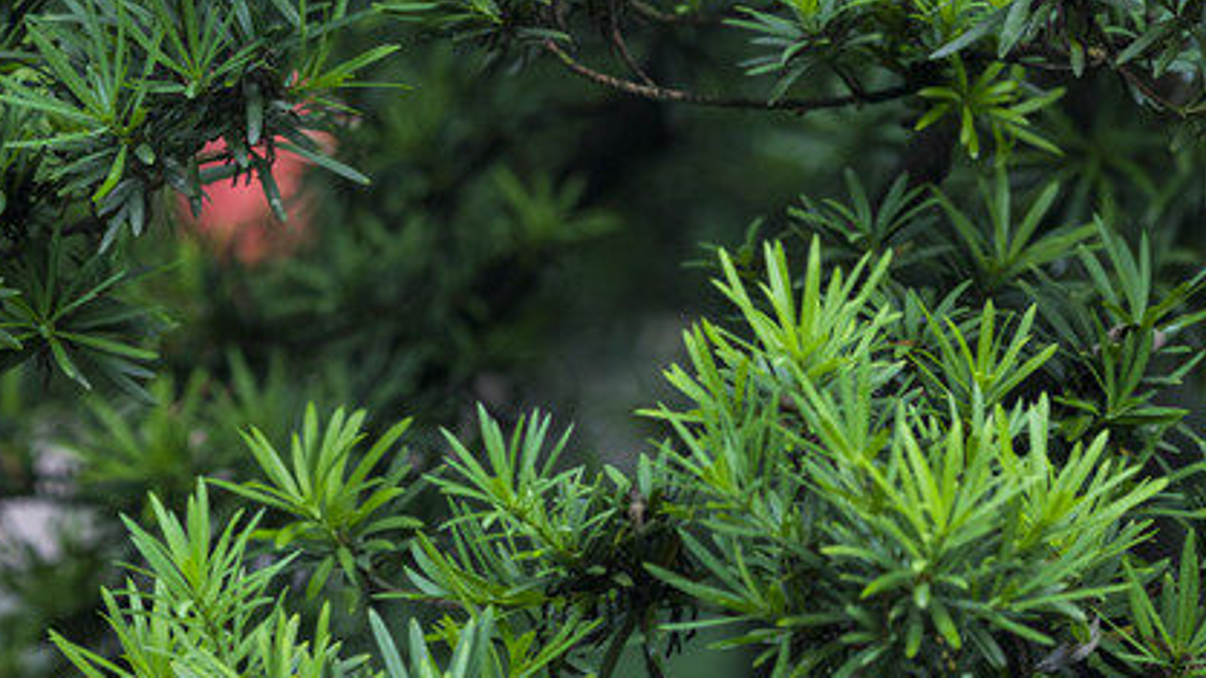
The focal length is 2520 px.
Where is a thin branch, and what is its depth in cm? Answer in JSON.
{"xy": [719, 96], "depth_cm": 106.8}
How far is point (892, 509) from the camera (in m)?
0.857
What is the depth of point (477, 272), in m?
1.487
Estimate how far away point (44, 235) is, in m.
1.011
